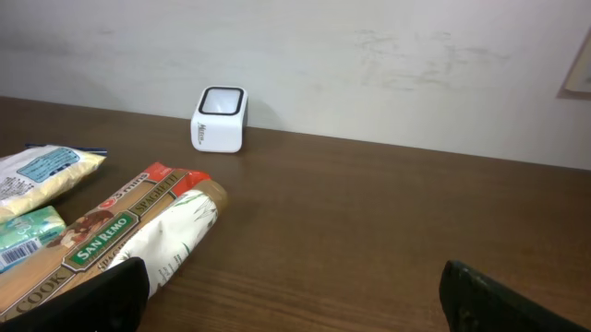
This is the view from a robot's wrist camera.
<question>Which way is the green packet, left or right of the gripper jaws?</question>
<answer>left</answer>
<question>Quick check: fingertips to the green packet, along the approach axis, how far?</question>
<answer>around 165 mm</answer>
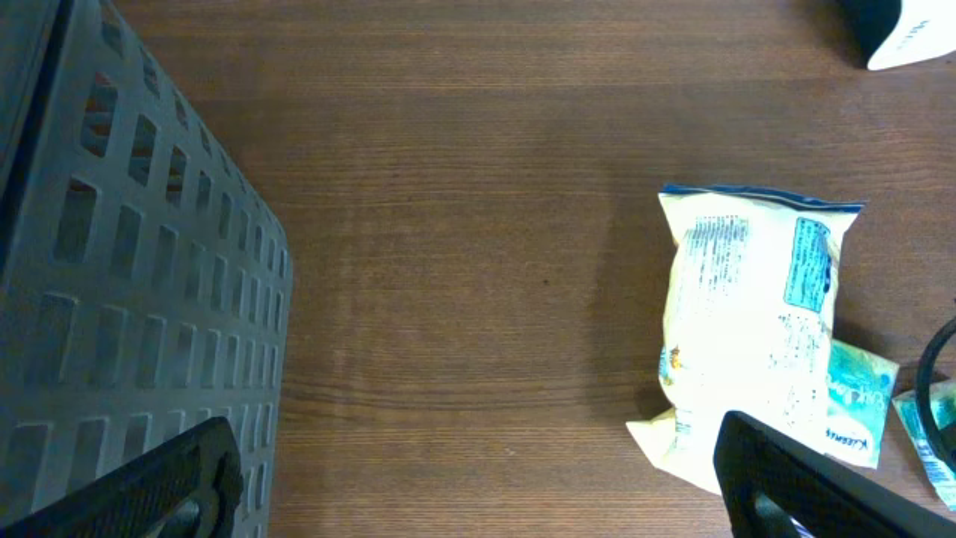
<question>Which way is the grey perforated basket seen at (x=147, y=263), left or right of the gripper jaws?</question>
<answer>left</answer>
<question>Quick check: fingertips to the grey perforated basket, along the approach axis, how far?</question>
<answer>around 94 mm</answer>
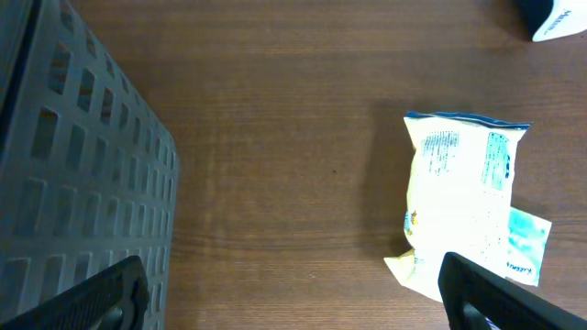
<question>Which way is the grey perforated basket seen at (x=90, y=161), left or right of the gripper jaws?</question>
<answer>left</answer>
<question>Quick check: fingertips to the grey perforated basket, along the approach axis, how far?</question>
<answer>around 95 mm</answer>
